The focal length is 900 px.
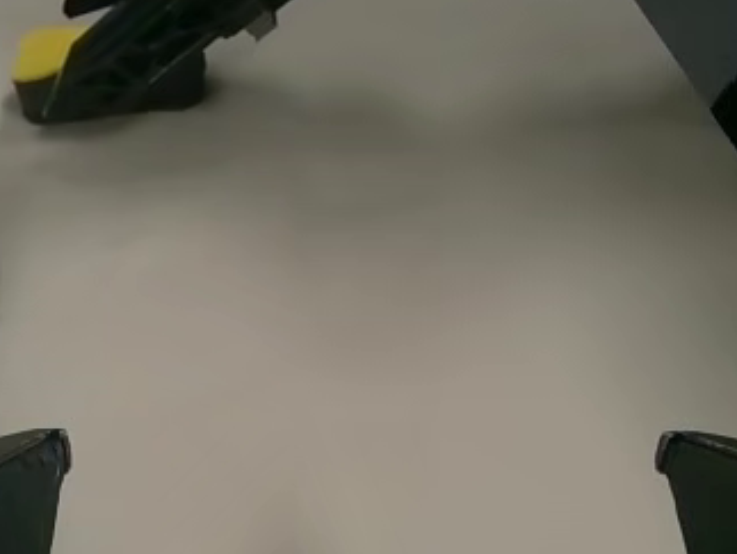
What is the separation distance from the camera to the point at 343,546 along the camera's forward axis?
0.688ft

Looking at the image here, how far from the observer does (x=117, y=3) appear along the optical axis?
31.7 centimetres

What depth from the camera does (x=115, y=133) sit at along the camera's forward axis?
33.3 centimetres

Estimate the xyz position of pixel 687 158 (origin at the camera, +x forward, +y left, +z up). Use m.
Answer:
(0.326, -0.109, 0.040)

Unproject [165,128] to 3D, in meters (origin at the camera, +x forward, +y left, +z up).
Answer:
(0.335, 0.075, 0.054)

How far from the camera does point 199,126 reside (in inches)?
13.19

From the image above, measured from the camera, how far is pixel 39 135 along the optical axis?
0.333 meters

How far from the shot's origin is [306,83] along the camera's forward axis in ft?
1.155

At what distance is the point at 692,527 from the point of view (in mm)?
98

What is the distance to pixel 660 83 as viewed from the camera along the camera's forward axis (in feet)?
1.197

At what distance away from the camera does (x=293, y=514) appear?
21.6 cm
